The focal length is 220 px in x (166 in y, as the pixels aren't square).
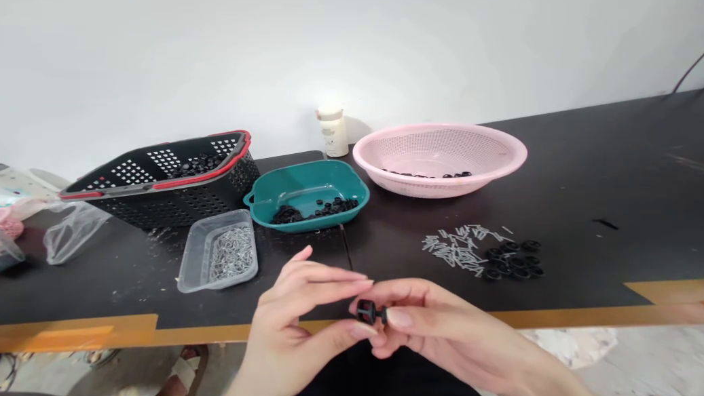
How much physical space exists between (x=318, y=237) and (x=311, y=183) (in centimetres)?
15.9

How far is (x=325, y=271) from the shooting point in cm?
17.7

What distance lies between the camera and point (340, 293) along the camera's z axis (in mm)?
159

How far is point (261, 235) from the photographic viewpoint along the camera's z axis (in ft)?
1.35

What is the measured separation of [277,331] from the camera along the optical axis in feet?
0.50

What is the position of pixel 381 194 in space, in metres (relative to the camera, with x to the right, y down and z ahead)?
(0.061, -0.013, 0.508)

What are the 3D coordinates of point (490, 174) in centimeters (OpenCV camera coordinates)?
(20.0, -4.9, 37.3)

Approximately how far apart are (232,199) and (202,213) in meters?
0.09

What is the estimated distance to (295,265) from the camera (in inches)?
7.19

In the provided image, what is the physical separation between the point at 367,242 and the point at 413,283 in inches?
12.24

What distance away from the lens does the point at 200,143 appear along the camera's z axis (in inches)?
18.48

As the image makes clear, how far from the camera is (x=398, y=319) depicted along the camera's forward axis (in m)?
0.15

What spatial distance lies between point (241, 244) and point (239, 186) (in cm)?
15.0

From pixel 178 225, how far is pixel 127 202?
124 mm

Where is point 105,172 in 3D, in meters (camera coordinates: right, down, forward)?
(-0.561, -0.072, 0.385)

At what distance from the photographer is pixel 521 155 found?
41.7 cm

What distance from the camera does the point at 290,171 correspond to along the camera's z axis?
0.48 metres
